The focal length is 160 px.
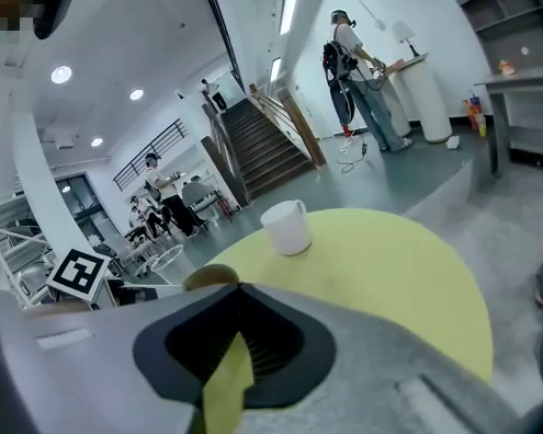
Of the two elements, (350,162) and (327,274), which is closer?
(327,274)

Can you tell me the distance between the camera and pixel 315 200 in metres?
1.63

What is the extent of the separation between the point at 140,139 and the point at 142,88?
2039 millimetres

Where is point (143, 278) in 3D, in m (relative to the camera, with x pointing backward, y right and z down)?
(-2.015, -1.917, 1.007)

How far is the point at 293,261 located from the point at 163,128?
727.3cm

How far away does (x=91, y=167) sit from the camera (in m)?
4.25

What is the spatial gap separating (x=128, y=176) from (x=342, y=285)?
764.5cm

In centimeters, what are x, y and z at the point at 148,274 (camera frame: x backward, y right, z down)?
(-206.4, -184.0, 93.5)

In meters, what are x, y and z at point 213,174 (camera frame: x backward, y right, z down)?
(-2.480, -0.922, -0.678)

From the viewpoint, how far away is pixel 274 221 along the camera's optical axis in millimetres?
314

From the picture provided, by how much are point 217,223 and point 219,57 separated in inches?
265.71

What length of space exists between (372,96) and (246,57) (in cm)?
265.1

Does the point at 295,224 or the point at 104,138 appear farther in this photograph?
the point at 104,138

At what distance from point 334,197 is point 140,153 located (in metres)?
7.02

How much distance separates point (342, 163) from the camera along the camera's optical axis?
206.2 centimetres

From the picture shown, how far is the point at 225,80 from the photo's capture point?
5475 mm

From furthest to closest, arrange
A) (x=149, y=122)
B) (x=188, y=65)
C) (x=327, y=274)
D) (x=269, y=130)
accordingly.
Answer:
(x=149, y=122) → (x=188, y=65) → (x=269, y=130) → (x=327, y=274)

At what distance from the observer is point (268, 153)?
306.7 centimetres

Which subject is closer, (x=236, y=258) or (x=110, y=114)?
(x=236, y=258)

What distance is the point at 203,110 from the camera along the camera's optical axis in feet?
11.84

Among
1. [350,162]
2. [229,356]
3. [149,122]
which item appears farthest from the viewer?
[149,122]

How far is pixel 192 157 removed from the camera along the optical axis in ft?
18.25

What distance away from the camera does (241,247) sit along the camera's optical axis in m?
0.49
